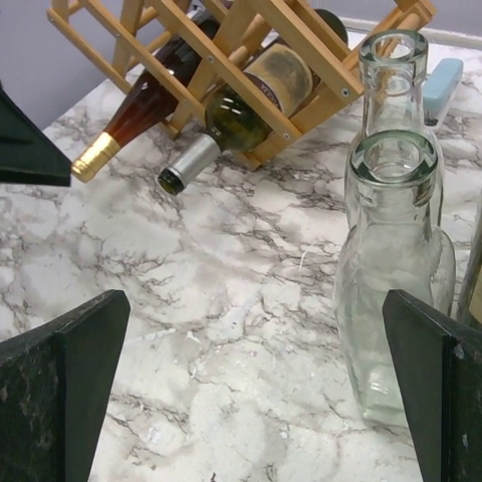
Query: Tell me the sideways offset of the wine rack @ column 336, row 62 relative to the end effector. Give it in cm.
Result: right: 5.5
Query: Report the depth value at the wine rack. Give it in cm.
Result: 33.5
